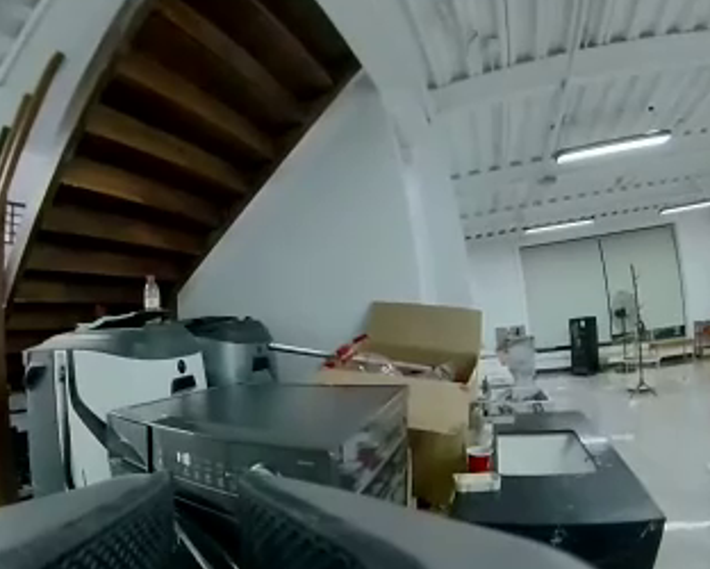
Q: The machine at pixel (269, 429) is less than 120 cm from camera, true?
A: yes
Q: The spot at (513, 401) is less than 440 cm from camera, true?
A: yes
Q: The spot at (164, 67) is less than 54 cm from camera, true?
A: no
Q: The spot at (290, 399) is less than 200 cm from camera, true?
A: yes
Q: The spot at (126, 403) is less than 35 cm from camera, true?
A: no
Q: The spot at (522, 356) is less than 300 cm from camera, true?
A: no
